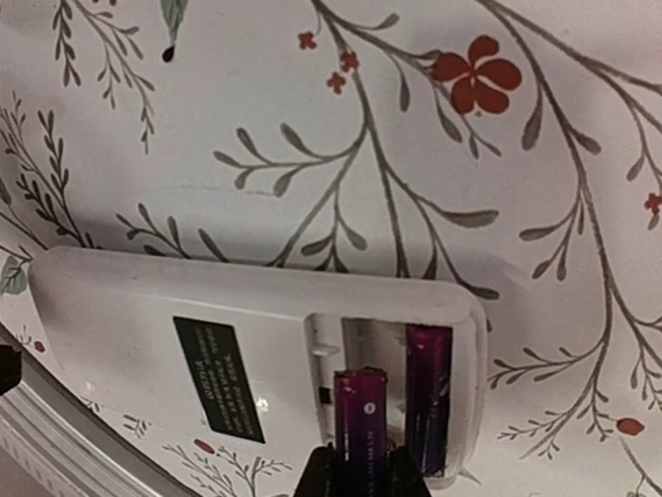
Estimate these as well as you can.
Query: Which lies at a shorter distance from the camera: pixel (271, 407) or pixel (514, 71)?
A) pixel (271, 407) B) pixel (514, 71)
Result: B
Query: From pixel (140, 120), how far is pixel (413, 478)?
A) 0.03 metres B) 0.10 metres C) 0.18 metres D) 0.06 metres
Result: B
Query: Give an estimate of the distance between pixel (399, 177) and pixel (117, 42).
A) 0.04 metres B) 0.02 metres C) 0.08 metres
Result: C
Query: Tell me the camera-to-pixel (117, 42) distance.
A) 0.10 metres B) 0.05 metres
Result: A
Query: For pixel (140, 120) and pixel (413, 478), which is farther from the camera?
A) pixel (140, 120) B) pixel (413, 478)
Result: A
